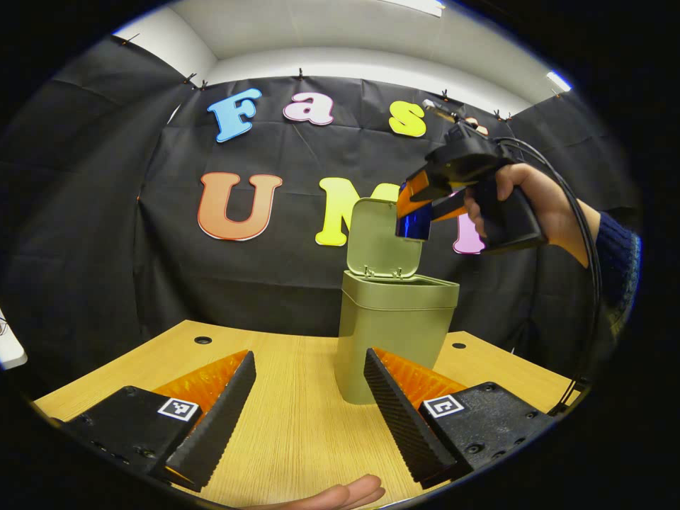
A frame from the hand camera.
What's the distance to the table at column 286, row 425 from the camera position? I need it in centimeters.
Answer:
roughly 25.1 cm
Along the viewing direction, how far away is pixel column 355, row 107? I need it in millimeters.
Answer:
roughly 856 mm
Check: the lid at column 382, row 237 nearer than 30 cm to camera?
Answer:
no
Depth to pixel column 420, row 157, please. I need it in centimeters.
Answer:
roughly 91.6 cm
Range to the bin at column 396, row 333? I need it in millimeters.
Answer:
roughly 316 mm
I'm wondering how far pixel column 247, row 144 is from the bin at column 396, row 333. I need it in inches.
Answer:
roughly 34.6 in
